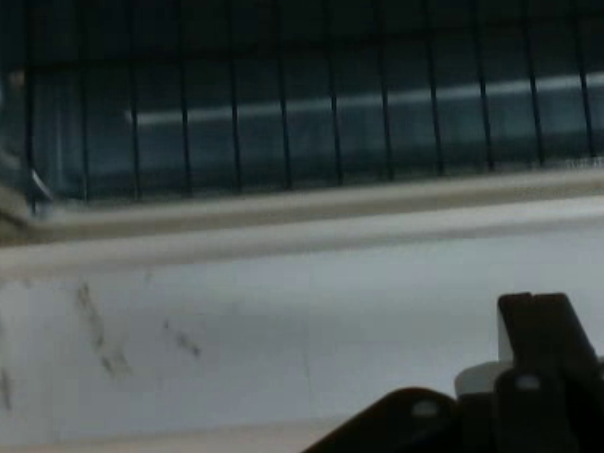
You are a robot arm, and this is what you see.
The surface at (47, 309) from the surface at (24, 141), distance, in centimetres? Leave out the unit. 11.1
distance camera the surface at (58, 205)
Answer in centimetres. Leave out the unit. 47.6
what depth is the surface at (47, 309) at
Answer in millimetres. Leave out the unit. 536
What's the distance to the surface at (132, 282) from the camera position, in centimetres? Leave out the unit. 53.3
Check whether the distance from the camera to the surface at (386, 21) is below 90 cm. yes
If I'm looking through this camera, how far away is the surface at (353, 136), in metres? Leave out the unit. 0.502
